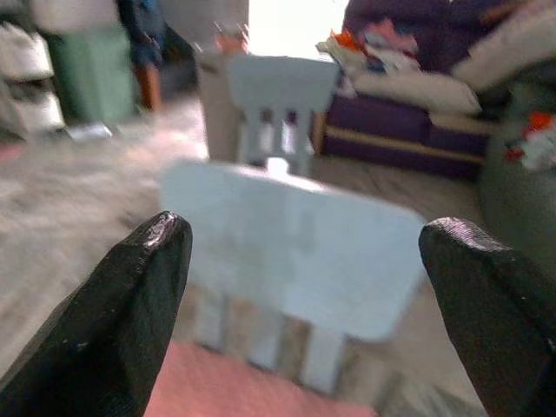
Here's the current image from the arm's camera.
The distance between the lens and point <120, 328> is 6.0 cm.
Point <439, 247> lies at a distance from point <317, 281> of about 37.2 cm.
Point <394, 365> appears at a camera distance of 93.3 cm.
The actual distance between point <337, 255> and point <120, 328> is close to 39.0 cm.
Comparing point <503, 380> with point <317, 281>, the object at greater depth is point <317, 281>.
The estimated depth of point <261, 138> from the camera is 133.2 cm.
